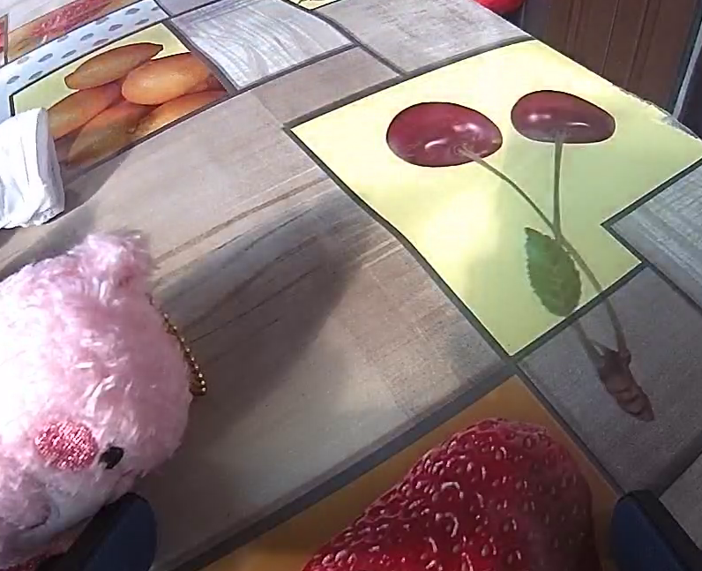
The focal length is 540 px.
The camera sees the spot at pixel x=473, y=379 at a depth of 4.9 inches.
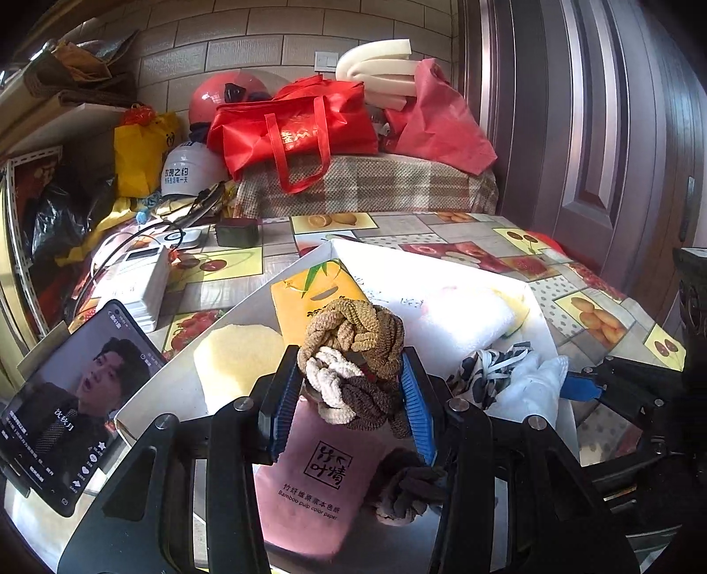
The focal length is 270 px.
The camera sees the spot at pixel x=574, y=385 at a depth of 4.7 inches.
